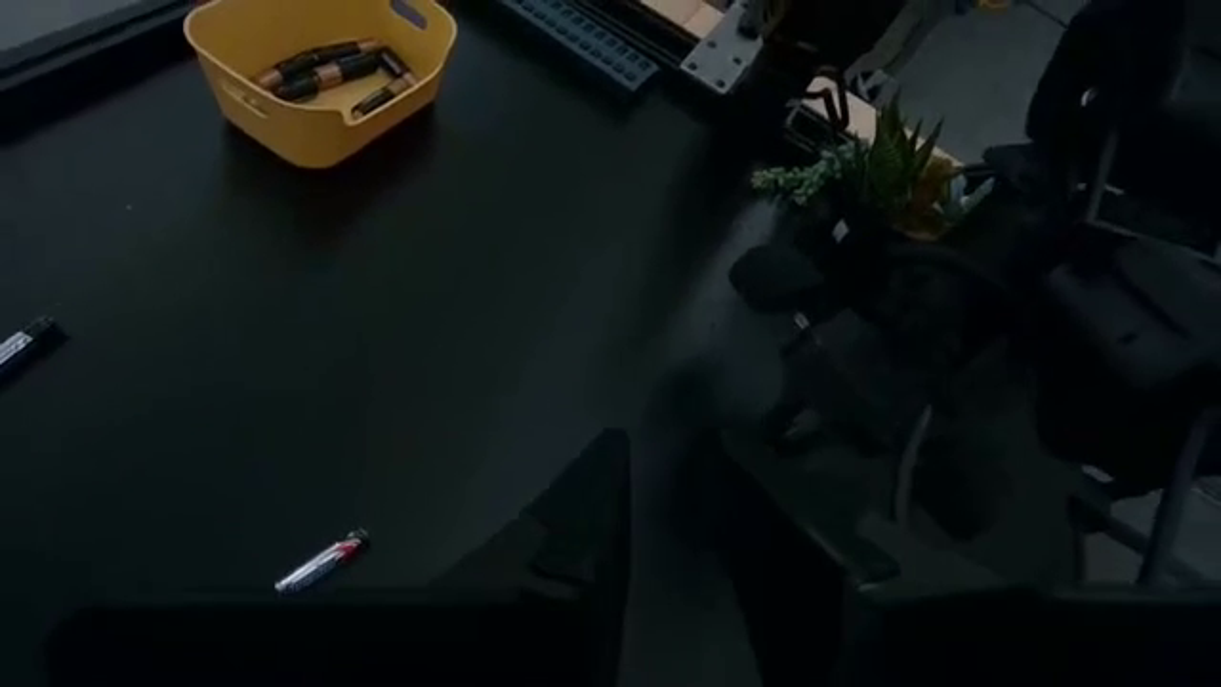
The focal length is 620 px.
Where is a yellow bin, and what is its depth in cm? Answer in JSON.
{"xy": [243, 31], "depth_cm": 38.7}
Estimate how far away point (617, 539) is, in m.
0.08
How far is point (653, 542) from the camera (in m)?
0.34
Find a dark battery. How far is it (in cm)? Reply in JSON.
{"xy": [308, 60], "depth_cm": 42.7}
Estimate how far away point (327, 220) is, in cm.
38.4
